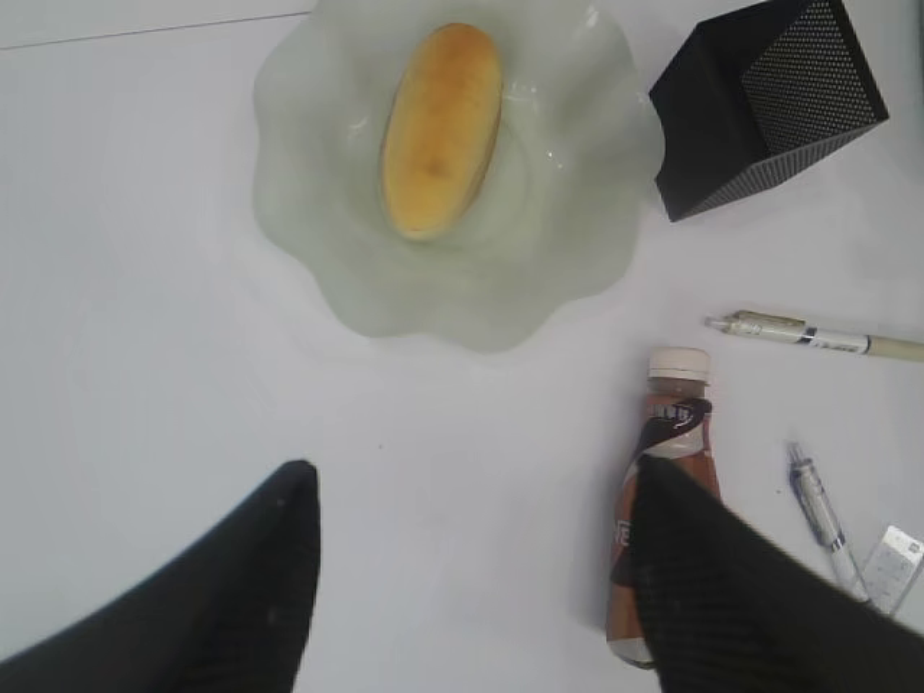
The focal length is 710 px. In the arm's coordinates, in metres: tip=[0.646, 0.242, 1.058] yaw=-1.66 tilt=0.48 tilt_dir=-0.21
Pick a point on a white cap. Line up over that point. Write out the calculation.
White cap: pixel (685, 364)
Spot straight below the gripper: (434, 434)
Offset right in the image ≈ 0.133 m
Offset up in the image ≈ 0.039 m
Image right, in the arm's axes = (cos(yaw), sin(yaw)) = (cos(-1.66), sin(-1.66)) = (-0.089, -0.996)
Image up, in the arm's axes = (-sin(yaw), cos(yaw)) = (0.996, -0.089)
Move = offset right × image right + offset up × image up = 0.133 × (-0.089, -0.996) + 0.039 × (0.996, -0.089) = (0.027, -0.136) m
Goal = tip + move = (0.646, 0.242) + (0.027, -0.136) = (0.673, 0.106) m
Length of the move = √(0.027² + (-0.136)²) = 0.139 m
Lined up to begin with (within 0.02 m)? 0.139 ≥ 0.02, so no
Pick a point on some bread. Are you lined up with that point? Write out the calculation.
Bread: pixel (438, 150)
Spot straight below the gripper: (434, 434)
Offset right in the image ≈ -0.002 m
Offset up in the image ≈ 0.144 m
Image right, in the arm's axes = (cos(yaw), sin(yaw)) = (cos(-1.66), sin(-1.66)) = (-0.089, -0.996)
Image up, in the arm's axes = (-sin(yaw), cos(yaw)) = (0.996, -0.089)
Move = offset right × image right + offset up × image up = -0.002 × (-0.089, -0.996) + 0.144 × (0.996, -0.089) = (0.144, -0.011) m
Goal = tip + move = (0.646, 0.242) + (0.144, -0.011) = (0.790, 0.231) m
Length of the move = √(0.144² + (-0.011)²) = 0.144 m
Lined up (within 0.02 m)? 0.144 ≥ 0.02, so no
